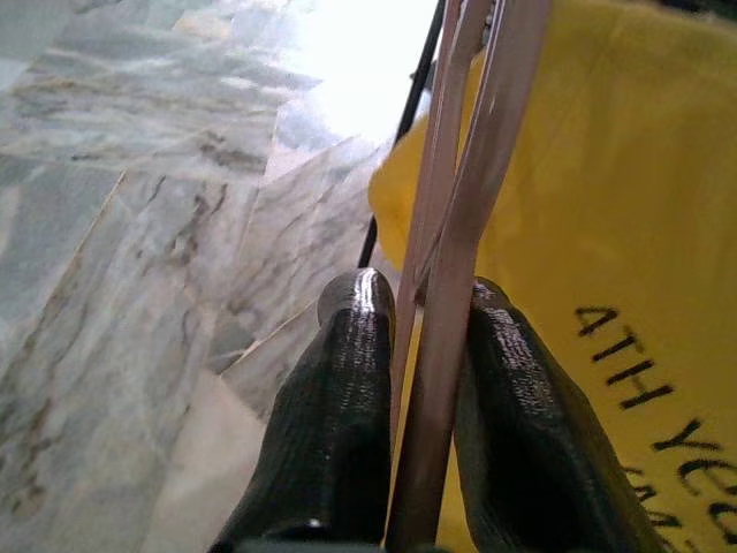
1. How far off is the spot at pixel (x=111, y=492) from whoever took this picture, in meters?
0.695 meters.
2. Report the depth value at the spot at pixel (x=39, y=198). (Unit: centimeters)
96.7 centimeters.
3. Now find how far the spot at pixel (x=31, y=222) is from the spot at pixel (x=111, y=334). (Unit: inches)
12.5 inches.
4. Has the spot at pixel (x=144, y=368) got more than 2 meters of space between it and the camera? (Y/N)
N.
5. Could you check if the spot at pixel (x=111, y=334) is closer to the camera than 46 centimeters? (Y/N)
N.
